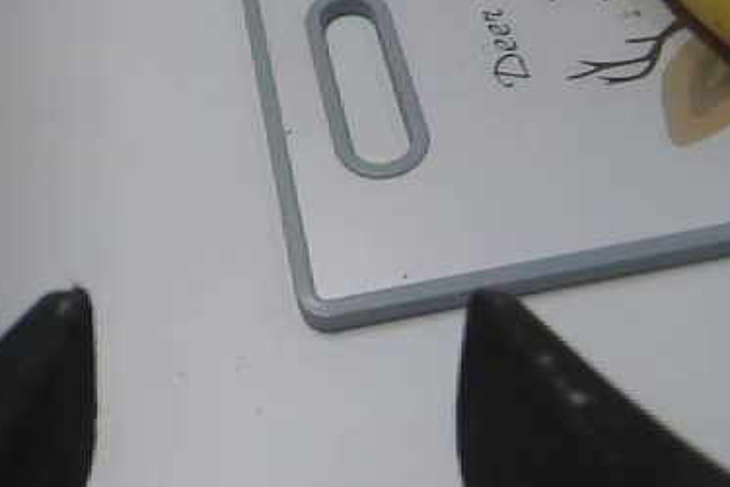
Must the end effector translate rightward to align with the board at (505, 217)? Yes
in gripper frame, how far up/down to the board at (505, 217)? Move the gripper 0.095 m down.
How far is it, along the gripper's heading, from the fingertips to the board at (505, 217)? 0.220 m or so.
